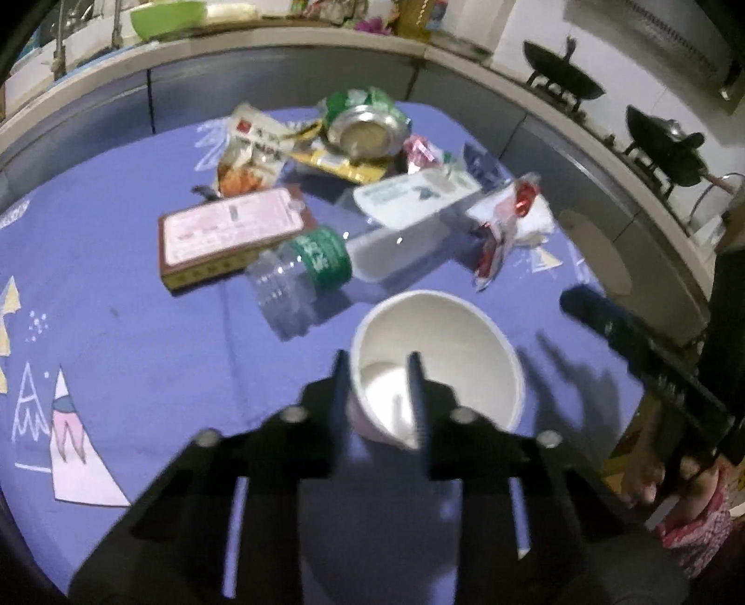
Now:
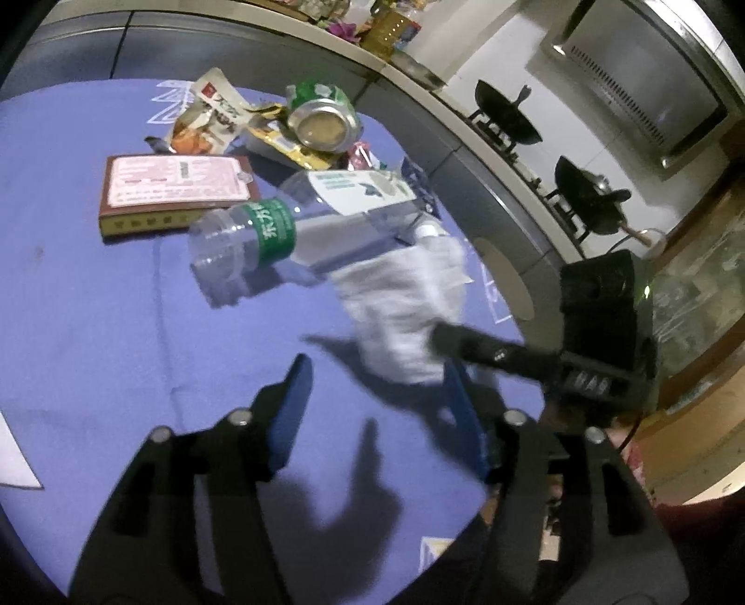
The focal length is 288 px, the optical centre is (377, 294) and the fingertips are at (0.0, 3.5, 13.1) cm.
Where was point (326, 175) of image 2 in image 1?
[374, 188]
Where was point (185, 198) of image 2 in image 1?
[239, 241]
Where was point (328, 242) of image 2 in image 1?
[390, 256]
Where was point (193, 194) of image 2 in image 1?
[247, 235]
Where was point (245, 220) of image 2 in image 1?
[294, 257]
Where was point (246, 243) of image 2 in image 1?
[299, 279]
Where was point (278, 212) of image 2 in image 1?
[327, 242]
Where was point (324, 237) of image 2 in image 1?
[384, 254]
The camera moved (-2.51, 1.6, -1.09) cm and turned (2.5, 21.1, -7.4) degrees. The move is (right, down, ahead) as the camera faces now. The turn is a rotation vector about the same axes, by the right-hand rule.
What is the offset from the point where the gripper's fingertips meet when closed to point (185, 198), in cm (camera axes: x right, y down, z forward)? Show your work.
Match in image 1: (239, 241)
Lens distortion: too large to triangulate
Depth ≈ 14.5 cm
Right of the camera ≈ -12.1 cm
Down from the camera ≈ -6.1 cm
Offset = (right, down, depth) − fingertips = (-12.1, -6.1, 14.5) − (0.0, 3.5, 13.1) = (-12.1, -9.6, 1.4) cm
If I closed now, would that point be between the fingertips? no
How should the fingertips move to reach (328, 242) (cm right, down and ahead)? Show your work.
Match in image 1: (390, 256)
Lens distortion: small
Corrected for the turn = (390, 256) rotated by (-2.5, -21.1, 7.4) degrees = (285, 262)
Parallax in x = 285 − 328 = -43 px
Pixels from centre = 285 − 377 = -92 px
Depth = (focal length × move right − pixels from centre × move ahead) / parallax = (288 × (-2.51) − (-92) × (-1.09)) / (-43) = (-722.88 − 100.28) / (-43) = -823.16 / (-43) = 19.1 cm
Right of the camera ≈ -3.3 cm
Down from the camera ≈ -3.6 cm
Offset = (right, down, depth) − fingertips = (-3.3, -3.6, 19.1) − (0.0, 3.5, 13.1) = (-3.3, -7.1, 6.0) cm
If I closed now, would that point be between the fingertips? no
